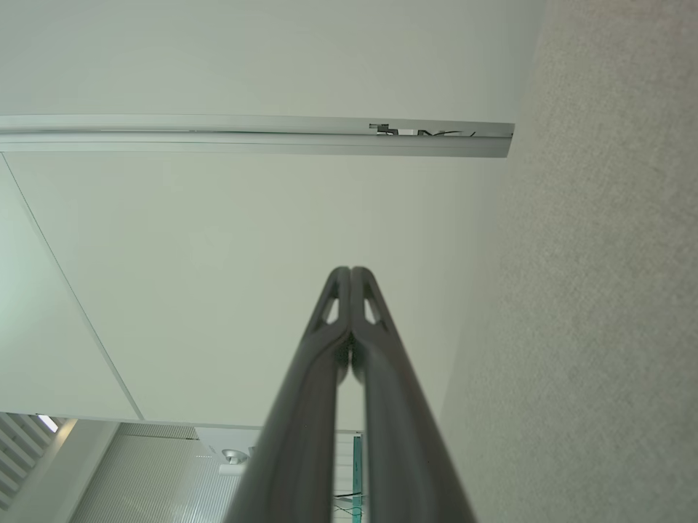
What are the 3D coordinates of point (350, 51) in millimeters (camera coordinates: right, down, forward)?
(3, -341, 571)

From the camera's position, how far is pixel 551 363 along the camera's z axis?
0.252 metres

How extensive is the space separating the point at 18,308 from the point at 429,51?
46.68 inches

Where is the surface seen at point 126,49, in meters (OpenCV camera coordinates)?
(-0.372, -0.355, 0.583)

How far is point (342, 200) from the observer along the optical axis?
729mm

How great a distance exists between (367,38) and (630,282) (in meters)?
0.540

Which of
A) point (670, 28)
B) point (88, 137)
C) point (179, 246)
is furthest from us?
point (179, 246)

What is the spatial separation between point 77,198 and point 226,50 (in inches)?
18.56

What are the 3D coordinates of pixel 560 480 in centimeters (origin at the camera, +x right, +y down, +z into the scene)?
(14.4, 14.9, 23.7)

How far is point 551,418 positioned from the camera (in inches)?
9.82

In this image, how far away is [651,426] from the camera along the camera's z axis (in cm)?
16.4

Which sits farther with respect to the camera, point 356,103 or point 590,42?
point 356,103

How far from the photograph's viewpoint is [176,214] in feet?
2.526

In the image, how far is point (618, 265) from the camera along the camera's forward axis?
189 mm

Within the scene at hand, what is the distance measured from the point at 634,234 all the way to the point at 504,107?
1.692 feet

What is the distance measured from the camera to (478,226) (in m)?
0.745

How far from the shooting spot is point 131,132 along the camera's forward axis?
67.2cm

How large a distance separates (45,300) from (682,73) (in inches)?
48.70

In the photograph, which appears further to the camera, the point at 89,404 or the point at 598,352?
the point at 89,404

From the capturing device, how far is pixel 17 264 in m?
0.860

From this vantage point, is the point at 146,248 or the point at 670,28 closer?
the point at 670,28

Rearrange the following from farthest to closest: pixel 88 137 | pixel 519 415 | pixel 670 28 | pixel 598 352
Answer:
pixel 88 137 > pixel 519 415 > pixel 598 352 > pixel 670 28

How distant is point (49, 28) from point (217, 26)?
28.8 centimetres
